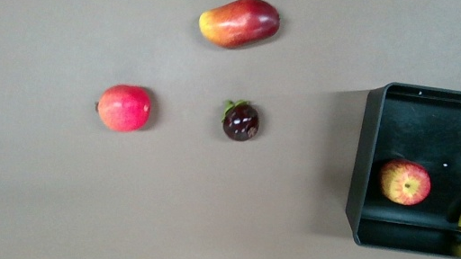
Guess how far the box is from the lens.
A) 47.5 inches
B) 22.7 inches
B

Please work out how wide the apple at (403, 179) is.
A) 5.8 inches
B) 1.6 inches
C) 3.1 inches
C

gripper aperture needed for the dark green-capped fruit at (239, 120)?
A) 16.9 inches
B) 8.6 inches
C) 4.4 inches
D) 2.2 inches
D

